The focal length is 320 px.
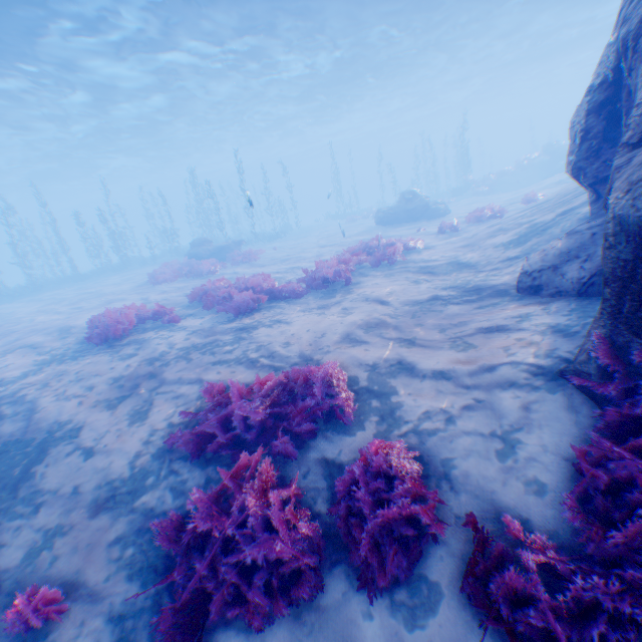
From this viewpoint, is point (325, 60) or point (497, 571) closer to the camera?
point (497, 571)

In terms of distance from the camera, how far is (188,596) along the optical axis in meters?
2.86

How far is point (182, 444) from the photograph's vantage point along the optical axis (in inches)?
170

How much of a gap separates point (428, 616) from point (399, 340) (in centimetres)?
373

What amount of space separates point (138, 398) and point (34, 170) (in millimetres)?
50698

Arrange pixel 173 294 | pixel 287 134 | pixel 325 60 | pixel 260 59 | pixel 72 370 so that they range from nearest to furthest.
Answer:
1. pixel 72 370
2. pixel 173 294
3. pixel 260 59
4. pixel 325 60
5. pixel 287 134

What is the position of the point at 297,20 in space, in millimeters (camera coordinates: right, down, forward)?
(-1404, -17900, 19125)

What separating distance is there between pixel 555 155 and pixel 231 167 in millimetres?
57697

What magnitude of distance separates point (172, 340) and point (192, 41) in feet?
67.8

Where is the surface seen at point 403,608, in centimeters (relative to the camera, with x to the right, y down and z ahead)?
(70, 243, 272)

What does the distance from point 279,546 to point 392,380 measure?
252 cm

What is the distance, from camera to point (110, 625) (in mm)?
3049

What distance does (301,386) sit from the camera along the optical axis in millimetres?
4656

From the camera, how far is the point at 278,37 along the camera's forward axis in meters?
20.6

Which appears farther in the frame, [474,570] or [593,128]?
[593,128]

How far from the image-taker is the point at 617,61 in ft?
15.8

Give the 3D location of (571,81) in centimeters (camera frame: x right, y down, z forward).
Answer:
(4042, -3864, 5184)

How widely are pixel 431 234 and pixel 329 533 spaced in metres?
15.2

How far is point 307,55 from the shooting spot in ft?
78.5

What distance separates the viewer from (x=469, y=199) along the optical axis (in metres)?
28.5

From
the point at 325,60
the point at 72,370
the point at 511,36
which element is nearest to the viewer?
the point at 72,370

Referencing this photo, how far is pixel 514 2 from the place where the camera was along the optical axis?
22266mm
